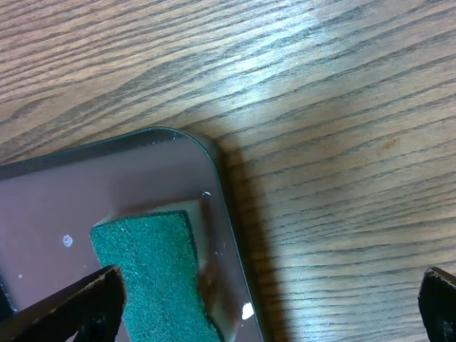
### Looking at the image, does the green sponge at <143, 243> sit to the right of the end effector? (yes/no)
No.

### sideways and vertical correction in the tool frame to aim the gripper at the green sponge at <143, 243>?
6.6 centimeters to the left / 3.0 centimeters down.

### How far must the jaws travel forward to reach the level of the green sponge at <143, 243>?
5.7 centimeters.

